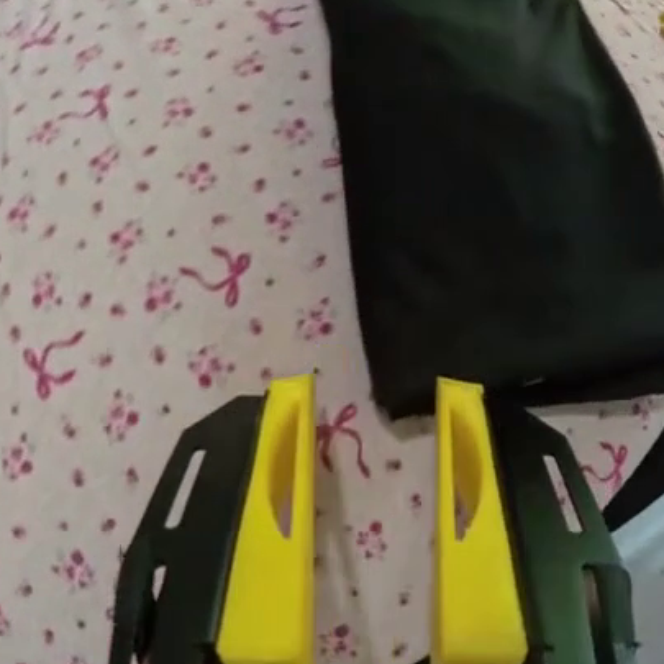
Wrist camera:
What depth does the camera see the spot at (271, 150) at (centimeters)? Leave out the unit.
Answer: 22.4
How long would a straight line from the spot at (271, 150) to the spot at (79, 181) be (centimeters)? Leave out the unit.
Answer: 9.8
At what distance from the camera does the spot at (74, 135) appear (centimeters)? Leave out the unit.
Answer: 21.4
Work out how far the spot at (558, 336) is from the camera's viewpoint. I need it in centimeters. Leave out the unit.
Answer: 19.2
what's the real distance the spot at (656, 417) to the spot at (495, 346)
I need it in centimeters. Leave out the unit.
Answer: 11.9
